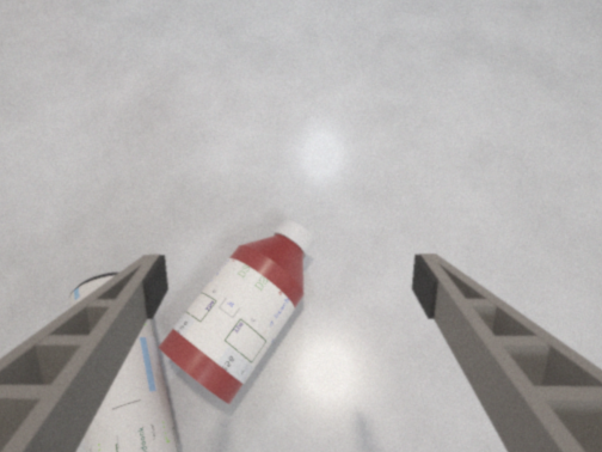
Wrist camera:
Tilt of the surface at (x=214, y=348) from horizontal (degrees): 17 deg
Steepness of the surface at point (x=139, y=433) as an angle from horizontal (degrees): 30 deg
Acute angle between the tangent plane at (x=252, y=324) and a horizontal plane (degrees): 38 deg
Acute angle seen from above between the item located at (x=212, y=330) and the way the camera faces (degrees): 38 deg
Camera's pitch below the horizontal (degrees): 64 deg
